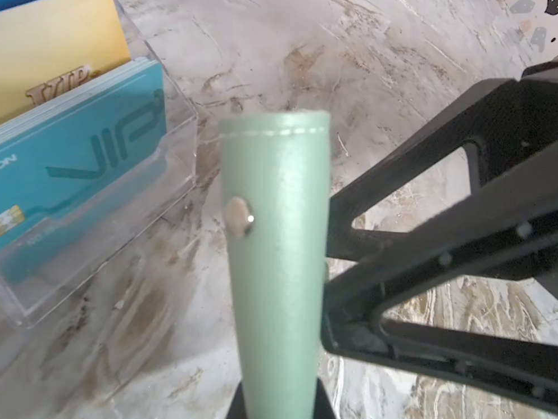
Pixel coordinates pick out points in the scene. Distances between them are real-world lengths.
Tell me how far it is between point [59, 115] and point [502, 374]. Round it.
16 cm

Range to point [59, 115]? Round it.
14 cm

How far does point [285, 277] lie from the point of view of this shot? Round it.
6 cm

